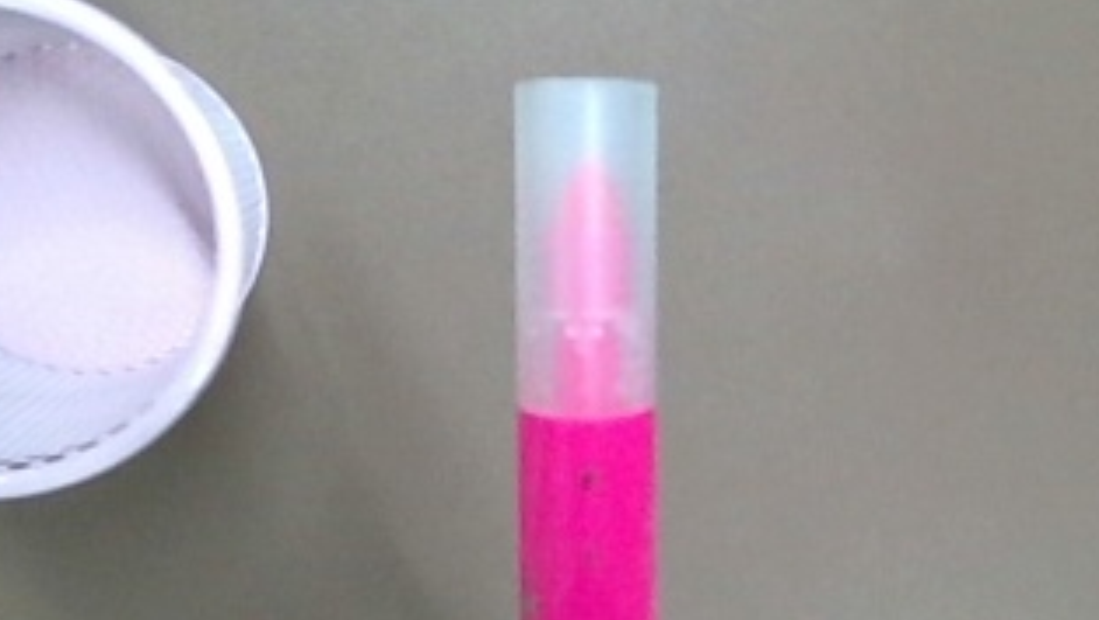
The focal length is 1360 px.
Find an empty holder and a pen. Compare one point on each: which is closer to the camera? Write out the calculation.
Empty holder: at (64, 211), depth ≈ 31.8 cm
Pen: at (589, 530), depth ≈ 14.5 cm
Compare the depths: 14.5 < 31.8
Closer to the camera: pen
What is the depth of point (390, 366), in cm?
34.5
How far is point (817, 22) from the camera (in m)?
0.359
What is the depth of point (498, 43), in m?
0.341
